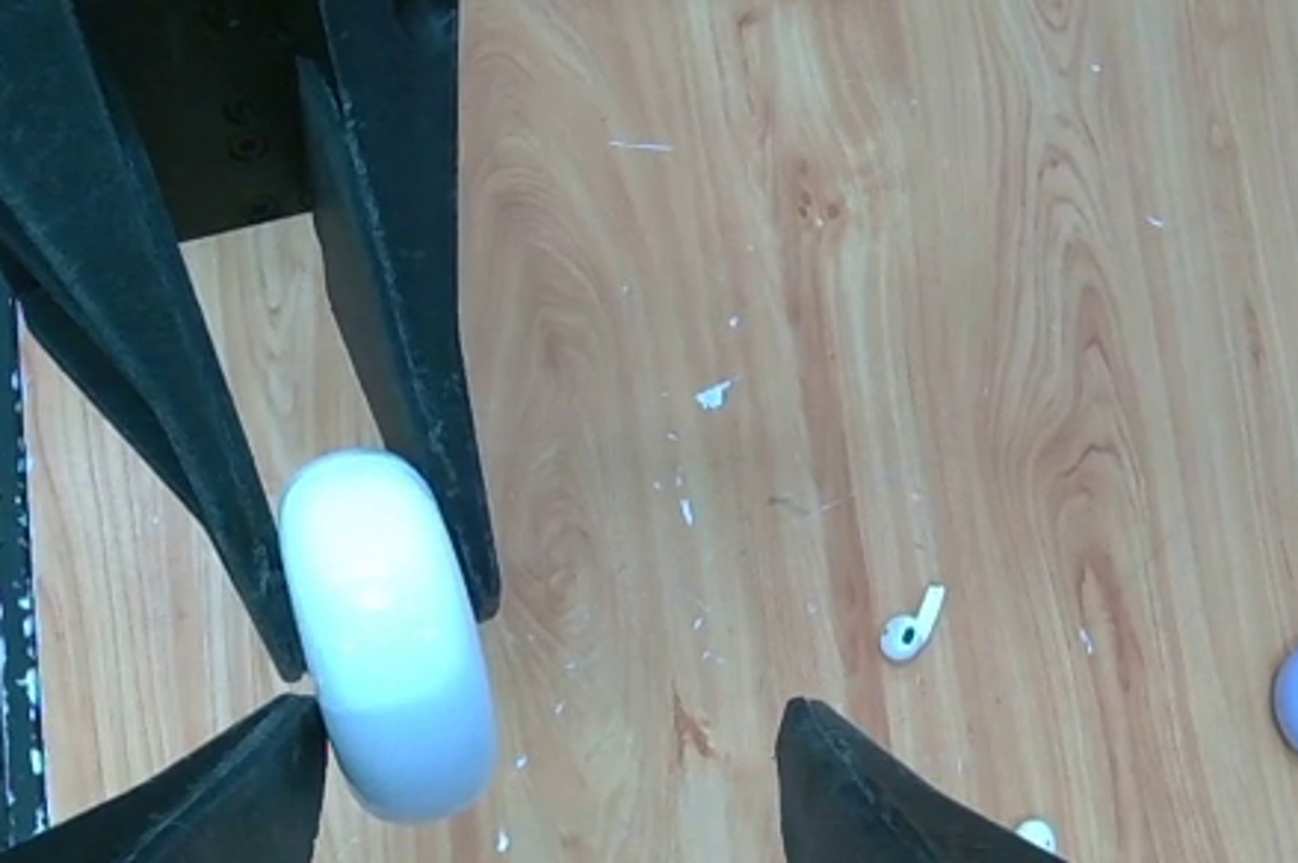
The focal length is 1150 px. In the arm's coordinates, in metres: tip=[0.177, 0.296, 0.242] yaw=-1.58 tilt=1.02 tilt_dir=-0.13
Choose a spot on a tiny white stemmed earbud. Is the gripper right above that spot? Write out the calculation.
Tiny white stemmed earbud: pixel (915, 625)
Where the gripper would land: (448, 740)
Offset right in the image ≈ 0.157 m
Offset up in the image ≈ 0.038 m
Image right, in the arm's axes = (cos(yaw), sin(yaw)) = (cos(-1.58), sin(-1.58)) = (-0.009, -1.000)
Image up, in the arm's axes = (-sin(yaw), cos(yaw)) = (1.000, -0.009)
Move = offset right · image right + offset up · image up = 0.157 · (-0.009, -1.000) + 0.038 · (1.000, -0.009) = (0.037, -0.157) m
Target = tip + move = (0.177, 0.296) + (0.037, -0.157) = (0.214, 0.139) m
Length of the move = √(0.037² + (-0.157)²) = 0.161 m
Lined up (within 0.02 m)? 0.161 ≥ 0.02, so no
